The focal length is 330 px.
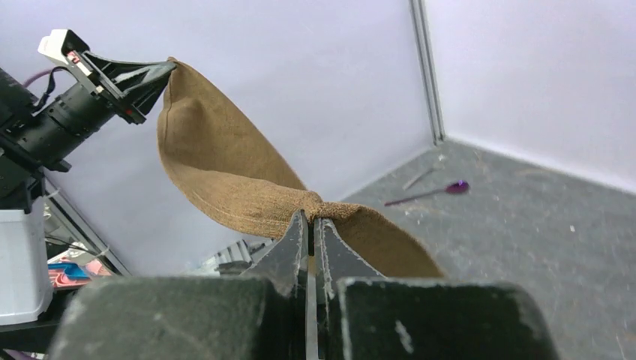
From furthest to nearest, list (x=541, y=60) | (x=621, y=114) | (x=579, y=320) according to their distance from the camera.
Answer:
(x=541, y=60) > (x=621, y=114) > (x=579, y=320)

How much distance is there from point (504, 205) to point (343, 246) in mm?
736

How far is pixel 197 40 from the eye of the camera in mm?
722

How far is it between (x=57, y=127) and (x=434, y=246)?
66.7 cm

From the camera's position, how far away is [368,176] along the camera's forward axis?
101.8 cm

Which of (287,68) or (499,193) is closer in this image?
(499,193)

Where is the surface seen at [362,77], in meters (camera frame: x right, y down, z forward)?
(0.131, -0.294, 0.919)

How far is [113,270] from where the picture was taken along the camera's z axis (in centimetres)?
80.0

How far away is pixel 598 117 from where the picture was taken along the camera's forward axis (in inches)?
25.28

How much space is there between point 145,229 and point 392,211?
2.050ft

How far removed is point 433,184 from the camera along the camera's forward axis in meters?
0.854

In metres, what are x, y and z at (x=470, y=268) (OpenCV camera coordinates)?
(0.290, 0.164, 0.605)

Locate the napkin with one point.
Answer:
(225,172)

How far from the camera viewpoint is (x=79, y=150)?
2.296ft

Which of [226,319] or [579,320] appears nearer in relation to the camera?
[226,319]

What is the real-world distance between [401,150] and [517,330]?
1.071 m

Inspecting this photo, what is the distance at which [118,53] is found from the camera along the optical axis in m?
0.669

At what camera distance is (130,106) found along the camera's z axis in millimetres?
420
